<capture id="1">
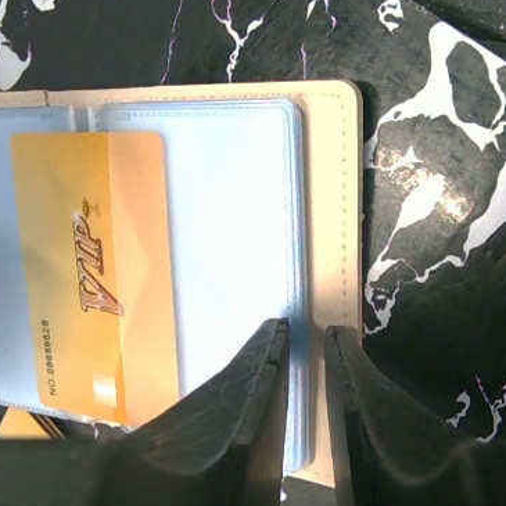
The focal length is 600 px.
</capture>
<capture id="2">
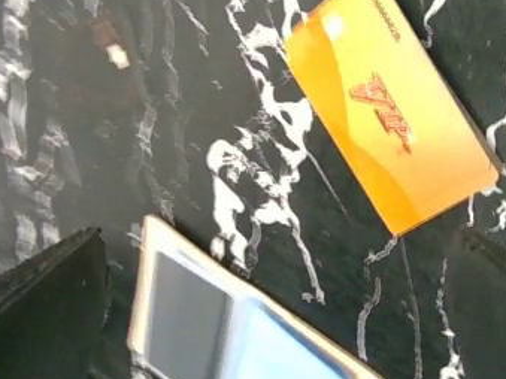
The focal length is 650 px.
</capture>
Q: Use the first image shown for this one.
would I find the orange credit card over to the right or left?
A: Left
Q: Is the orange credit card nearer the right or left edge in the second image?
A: Right
